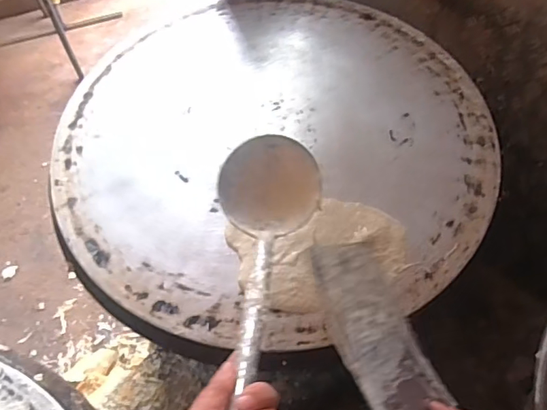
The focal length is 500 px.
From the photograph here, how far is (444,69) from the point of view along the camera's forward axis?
0.797 meters

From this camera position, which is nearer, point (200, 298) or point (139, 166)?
point (200, 298)

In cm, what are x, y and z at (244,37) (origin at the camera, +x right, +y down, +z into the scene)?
(-4.8, -27.5, 84.5)

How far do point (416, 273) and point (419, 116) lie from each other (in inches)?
9.94

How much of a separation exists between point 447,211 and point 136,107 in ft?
1.545

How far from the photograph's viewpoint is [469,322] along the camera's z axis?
1.248m

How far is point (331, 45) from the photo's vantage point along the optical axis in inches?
32.60

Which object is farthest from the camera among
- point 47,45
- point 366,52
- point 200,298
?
point 47,45

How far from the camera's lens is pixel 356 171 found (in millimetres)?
682

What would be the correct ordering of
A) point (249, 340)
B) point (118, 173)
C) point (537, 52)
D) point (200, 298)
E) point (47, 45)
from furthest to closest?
point (47, 45) → point (537, 52) → point (118, 173) → point (200, 298) → point (249, 340)

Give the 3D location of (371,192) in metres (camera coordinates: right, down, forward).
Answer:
(0.130, -0.016, 0.666)

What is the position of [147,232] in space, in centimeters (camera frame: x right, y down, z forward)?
(-16.3, 3.6, 64.5)

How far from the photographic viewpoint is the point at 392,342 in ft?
1.810

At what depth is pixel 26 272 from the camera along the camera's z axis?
1.438 metres

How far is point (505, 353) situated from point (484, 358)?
49mm

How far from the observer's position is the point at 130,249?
0.633 metres

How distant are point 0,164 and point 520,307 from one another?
1.600m

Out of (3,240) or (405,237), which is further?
(3,240)

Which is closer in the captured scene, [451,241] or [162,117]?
[451,241]

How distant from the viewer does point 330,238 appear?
2.034 feet

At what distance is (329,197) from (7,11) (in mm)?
1568

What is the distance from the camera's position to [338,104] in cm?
74.8

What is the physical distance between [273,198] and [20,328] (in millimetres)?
1107
